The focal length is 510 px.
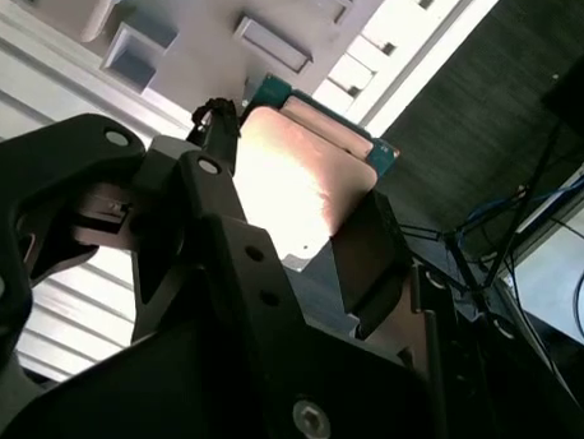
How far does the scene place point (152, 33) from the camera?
328 mm

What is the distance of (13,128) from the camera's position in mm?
397

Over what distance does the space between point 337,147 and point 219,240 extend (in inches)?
2.65

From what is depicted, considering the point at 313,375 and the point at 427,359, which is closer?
the point at 313,375

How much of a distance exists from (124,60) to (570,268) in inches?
54.55

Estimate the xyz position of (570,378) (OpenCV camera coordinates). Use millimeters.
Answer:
(945, 539, 1780)

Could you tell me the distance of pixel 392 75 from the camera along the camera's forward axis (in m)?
0.38

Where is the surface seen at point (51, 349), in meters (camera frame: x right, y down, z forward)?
(-0.261, 0.141, 0.536)

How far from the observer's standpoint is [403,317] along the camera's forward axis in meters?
0.11

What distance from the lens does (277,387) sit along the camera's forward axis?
0.07 meters

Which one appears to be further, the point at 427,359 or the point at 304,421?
the point at 427,359

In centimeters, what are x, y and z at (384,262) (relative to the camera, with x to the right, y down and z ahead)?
(2.4, 1.1, 13.4)

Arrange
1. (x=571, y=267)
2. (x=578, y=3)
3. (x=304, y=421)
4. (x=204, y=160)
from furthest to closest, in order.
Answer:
(x=571, y=267)
(x=578, y=3)
(x=204, y=160)
(x=304, y=421)

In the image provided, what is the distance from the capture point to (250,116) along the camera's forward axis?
0.454 feet

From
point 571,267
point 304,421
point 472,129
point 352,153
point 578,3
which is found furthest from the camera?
point 571,267

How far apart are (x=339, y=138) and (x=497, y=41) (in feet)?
3.95

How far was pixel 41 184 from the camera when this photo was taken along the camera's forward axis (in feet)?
0.27

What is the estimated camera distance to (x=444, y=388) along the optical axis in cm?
8.5

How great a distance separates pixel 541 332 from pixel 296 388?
178.0cm

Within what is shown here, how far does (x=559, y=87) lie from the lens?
4.065ft

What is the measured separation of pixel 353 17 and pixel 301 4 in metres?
0.04

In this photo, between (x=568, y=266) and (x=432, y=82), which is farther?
(x=568, y=266)
